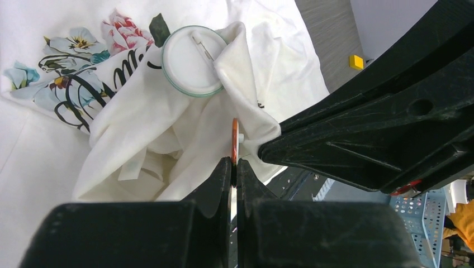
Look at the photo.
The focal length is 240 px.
### would the round white brooch be more than 13 millimetres across
Answer in JSON.
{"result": true}

### Compare the depth of the thin orange-rimmed disc and the shirt. Which is farther? Answer in JSON.
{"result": "shirt"}

### Find the depth of the round white brooch. [mm] Answer in JSON.
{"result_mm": 141}

### Give an estimate of the distance between the round white brooch near (190,61) and the thin orange-rimmed disc near (235,137). [mm] Answer in JSON.
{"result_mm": 52}

